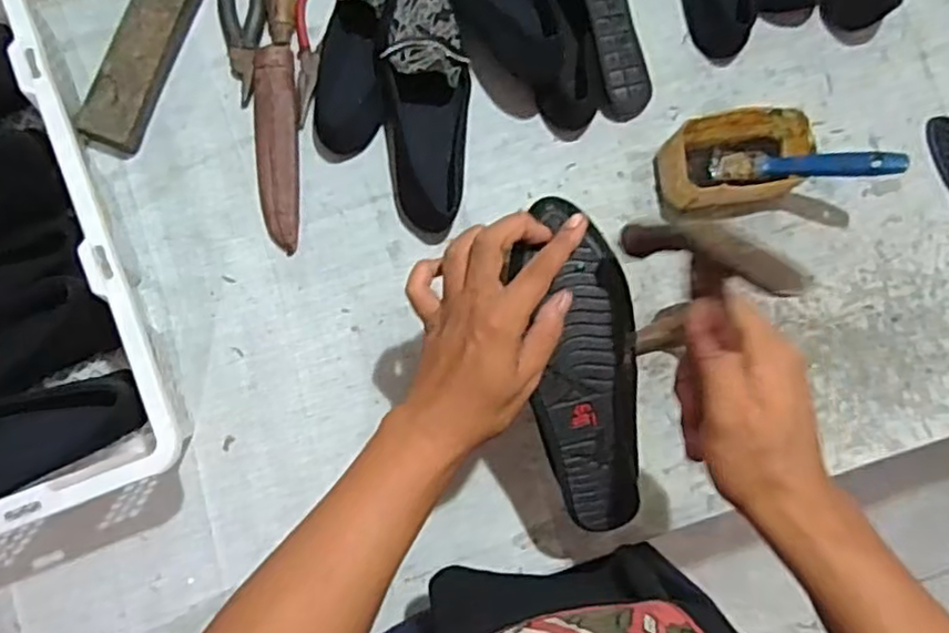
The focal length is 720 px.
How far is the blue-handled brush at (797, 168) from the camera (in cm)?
65.4
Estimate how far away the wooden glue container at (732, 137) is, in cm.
67.5
